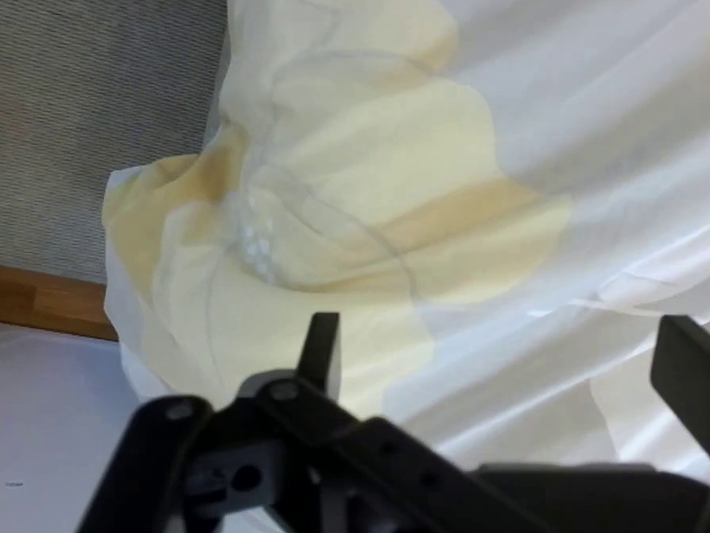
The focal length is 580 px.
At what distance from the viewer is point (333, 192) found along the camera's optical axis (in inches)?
14.17

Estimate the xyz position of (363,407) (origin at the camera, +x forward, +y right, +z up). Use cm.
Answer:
(40.3, 0.6, -9.8)

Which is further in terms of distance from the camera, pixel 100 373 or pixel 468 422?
pixel 100 373

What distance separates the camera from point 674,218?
14.17 inches

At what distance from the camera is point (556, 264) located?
36.2 centimetres

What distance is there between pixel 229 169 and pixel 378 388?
0.24 meters

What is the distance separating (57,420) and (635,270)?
0.91 m

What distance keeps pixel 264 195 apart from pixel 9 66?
0.72 m

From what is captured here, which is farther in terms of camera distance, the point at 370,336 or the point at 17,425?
the point at 17,425

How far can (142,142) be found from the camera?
98.1 cm

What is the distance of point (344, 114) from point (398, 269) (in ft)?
0.32

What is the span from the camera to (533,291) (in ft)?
1.20

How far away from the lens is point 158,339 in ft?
1.53

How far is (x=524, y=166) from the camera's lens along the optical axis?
0.35 metres

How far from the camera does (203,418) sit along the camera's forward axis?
0.349 ft

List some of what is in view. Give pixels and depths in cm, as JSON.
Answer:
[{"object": "sheet", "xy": [382, 167], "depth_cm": 34.7}]

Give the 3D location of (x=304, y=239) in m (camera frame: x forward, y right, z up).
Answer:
(0.381, -0.033, 0.017)

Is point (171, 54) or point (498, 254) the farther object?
point (171, 54)
